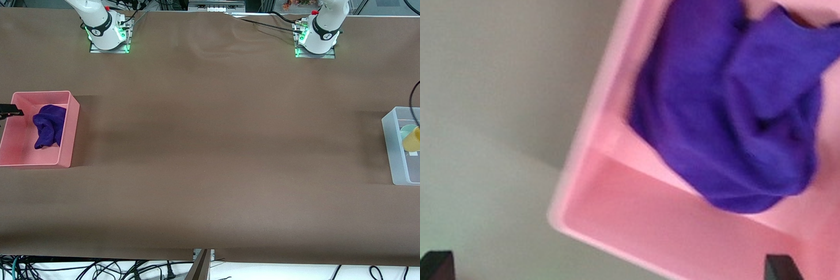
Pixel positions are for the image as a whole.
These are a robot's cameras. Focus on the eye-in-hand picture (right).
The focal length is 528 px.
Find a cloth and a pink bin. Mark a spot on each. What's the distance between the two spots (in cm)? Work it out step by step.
Cloth: at (736, 100), depth ~ 42.1 cm
Pink bin: at (635, 18), depth ~ 34.1 cm
Gap in the image plane ~ 9.6 cm
Depth gap = 42.1 - 34.1 = 8.0 cm
Total distance = sqrt(gap in the image plane**2 + depth gap**2) = sqrt(9.6**2 + 8.0**2) = 12.5 cm
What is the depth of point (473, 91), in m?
0.518
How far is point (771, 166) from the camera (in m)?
0.429
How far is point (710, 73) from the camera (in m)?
0.428
